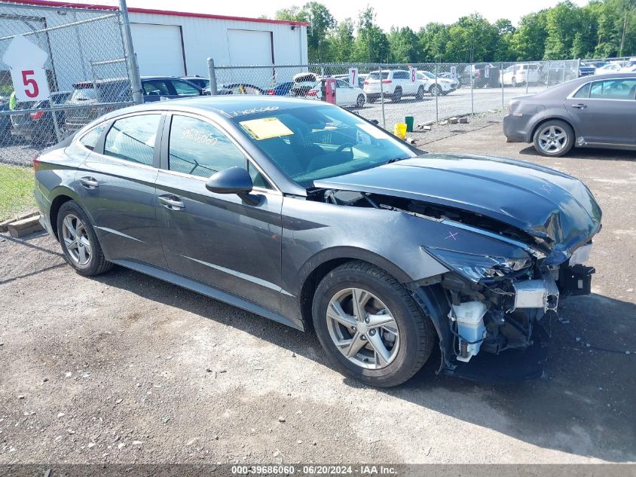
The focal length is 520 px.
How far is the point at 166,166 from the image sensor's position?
4019 millimetres

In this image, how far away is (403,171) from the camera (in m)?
3.58

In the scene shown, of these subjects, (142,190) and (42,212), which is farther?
(42,212)

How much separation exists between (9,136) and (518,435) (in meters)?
14.7

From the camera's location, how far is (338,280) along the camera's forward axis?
3090mm

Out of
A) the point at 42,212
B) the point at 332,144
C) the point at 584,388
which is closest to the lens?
the point at 584,388

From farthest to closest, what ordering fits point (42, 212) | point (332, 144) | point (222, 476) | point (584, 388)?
point (42, 212) > point (332, 144) > point (584, 388) > point (222, 476)

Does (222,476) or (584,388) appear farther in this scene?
(584,388)

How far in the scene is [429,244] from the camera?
278 cm

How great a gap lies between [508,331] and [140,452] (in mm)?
2096

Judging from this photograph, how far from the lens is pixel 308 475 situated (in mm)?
2555

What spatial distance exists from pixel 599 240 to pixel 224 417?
4323 mm

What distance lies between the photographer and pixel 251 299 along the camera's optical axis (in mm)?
3666

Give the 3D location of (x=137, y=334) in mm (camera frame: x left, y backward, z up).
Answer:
(1375, -3991, -735)

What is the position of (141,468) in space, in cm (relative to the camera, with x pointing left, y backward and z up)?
(89, -265, -116)

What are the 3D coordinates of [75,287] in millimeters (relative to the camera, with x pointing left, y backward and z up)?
(2265, -4897, -458)

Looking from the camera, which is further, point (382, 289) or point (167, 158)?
point (167, 158)

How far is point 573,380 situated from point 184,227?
9.14 ft

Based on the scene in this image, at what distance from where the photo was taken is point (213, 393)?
3.24 m

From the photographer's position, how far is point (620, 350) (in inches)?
135

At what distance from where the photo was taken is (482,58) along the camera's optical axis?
73141 mm

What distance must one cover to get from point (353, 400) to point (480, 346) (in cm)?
80

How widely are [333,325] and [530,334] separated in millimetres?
1167
